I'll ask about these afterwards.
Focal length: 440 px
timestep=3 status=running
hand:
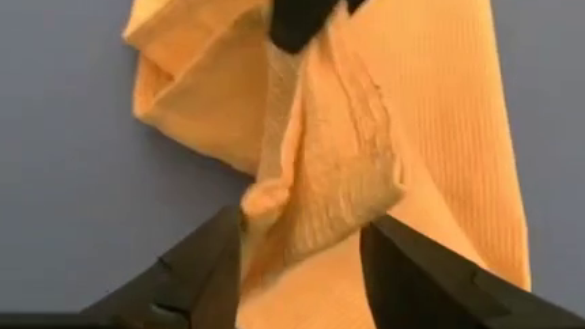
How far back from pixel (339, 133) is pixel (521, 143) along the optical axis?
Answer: ~7.0 inches
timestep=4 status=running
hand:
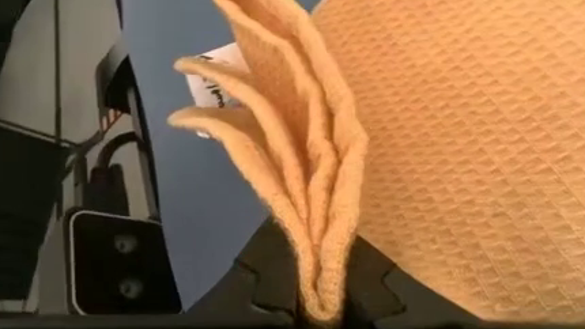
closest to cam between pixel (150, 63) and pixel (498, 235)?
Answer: pixel (498, 235)
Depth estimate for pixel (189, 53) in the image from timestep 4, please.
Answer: ~8.5 inches
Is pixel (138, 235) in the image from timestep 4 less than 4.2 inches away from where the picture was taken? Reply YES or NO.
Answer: NO
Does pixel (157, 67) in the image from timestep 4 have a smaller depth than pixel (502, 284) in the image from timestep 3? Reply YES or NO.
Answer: NO
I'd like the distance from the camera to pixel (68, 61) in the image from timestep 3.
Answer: ~10.4 inches
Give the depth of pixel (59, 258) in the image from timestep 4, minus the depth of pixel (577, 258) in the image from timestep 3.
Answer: -4.8 inches
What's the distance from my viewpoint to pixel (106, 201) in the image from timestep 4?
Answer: ~7.5 inches
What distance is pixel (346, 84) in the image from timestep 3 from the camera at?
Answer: ~4.7 inches
